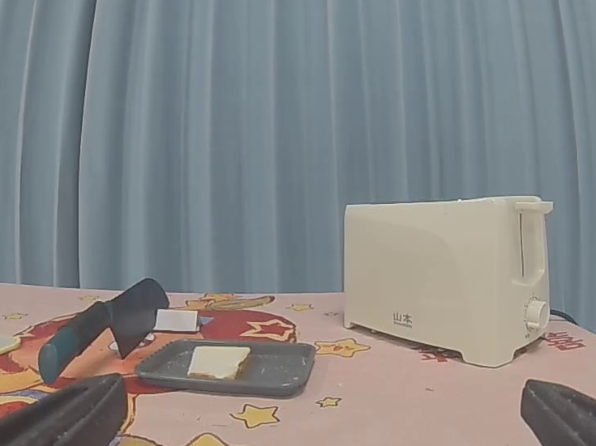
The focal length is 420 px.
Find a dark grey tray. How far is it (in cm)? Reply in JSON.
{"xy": [271, 374], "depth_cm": 36.4}
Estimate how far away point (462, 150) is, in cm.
126.5
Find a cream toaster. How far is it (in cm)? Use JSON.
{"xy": [448, 275], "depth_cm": 40.2}
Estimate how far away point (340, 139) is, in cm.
126.1
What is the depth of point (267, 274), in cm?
124.4
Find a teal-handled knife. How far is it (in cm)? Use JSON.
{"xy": [98, 329], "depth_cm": 35.6}
